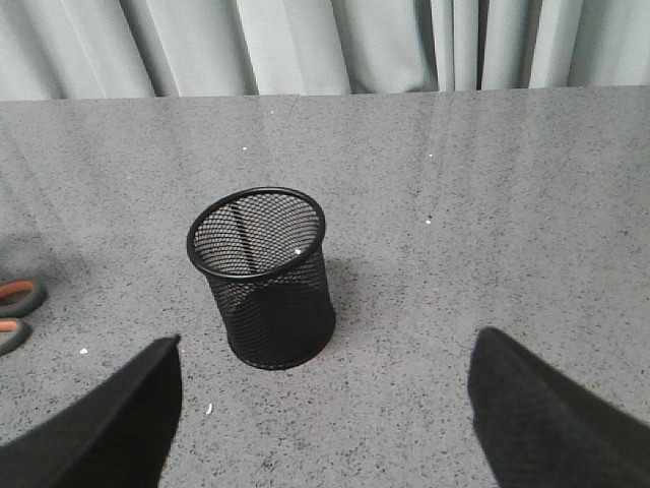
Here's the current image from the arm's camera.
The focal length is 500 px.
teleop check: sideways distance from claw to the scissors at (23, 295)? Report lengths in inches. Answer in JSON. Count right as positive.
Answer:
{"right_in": -10.2}
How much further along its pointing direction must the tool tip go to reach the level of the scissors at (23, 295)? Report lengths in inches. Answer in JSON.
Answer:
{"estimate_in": 11.4}
